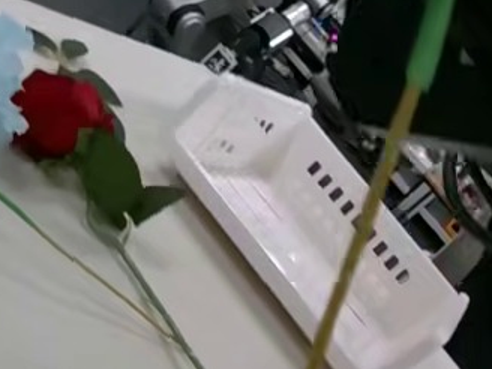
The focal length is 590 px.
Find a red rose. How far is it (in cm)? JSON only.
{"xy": [54, 111], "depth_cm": 44.4}
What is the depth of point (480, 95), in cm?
13.3
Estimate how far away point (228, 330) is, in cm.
52.8
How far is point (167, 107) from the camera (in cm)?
77.2
